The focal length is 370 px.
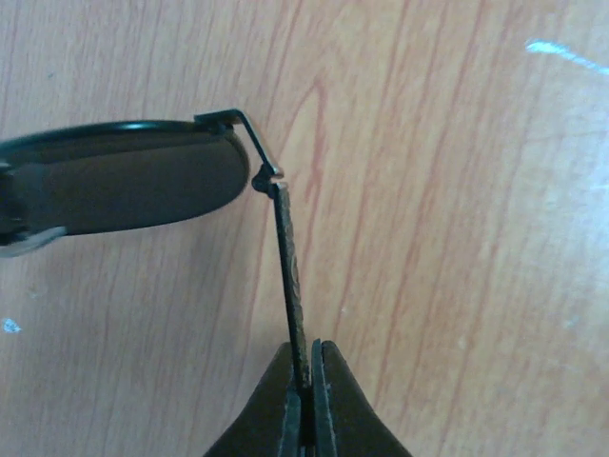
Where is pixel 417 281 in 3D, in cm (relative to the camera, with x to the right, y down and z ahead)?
(3.0, 1.4, 9.7)

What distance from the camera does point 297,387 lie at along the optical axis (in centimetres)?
7.6

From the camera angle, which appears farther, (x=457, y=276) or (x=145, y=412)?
(x=145, y=412)

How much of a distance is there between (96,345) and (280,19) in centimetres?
11.7

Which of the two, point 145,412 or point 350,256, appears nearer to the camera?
point 350,256

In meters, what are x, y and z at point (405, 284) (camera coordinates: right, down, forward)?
(0.028, 0.014, 0.098)

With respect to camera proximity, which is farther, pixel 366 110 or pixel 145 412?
pixel 145 412

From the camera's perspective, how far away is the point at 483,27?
89mm

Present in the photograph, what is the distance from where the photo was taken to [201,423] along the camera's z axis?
0.116 meters

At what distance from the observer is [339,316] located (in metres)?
0.103

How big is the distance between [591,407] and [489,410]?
0.023 m

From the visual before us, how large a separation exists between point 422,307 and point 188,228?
7.0 centimetres

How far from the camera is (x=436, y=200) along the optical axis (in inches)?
3.73

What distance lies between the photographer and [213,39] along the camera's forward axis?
0.346ft

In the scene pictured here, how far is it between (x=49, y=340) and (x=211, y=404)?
0.063 meters

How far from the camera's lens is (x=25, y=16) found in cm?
12.0

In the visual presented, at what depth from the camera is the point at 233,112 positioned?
102 mm
